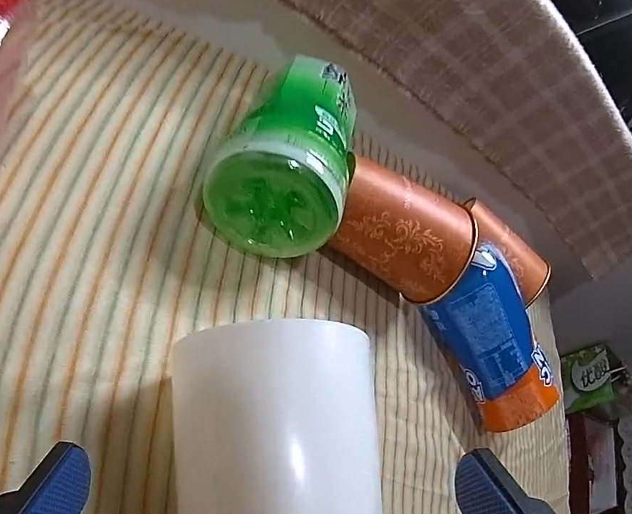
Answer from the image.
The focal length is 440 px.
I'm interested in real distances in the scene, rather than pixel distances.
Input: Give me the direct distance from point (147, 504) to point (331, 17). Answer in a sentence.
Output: A straight line from point (147, 504) to point (331, 17) would be 0.294 meters long.
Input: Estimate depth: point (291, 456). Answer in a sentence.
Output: Relative to the camera, point (291, 456) sits at a depth of 0.111 meters.
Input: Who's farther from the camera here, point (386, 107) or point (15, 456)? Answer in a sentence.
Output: Seen from the camera, of point (386, 107) and point (15, 456) the further one is point (386, 107).
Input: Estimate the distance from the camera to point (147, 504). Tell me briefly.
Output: Looking through the camera, point (147, 504) is about 0.137 meters away.
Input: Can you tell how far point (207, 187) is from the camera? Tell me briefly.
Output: The camera is separated from point (207, 187) by 0.194 meters.
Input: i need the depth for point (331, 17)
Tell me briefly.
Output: Point (331, 17) appears at a camera distance of 0.266 meters.
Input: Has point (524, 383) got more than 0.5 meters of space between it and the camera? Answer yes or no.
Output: No
